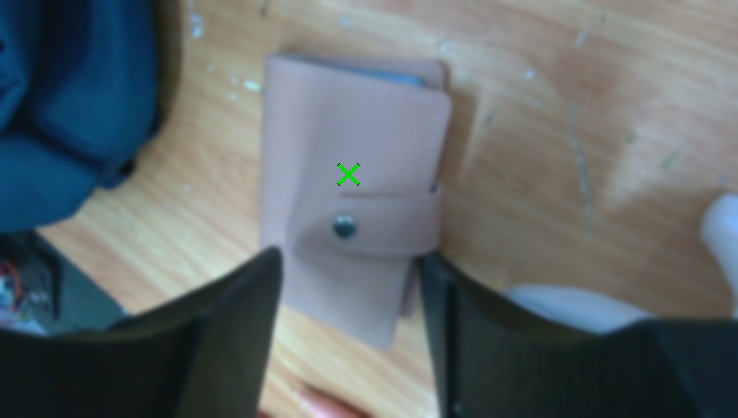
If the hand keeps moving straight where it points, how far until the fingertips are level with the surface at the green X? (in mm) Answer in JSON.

{"answer_mm": 11}

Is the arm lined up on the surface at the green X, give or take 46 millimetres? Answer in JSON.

{"answer": true}

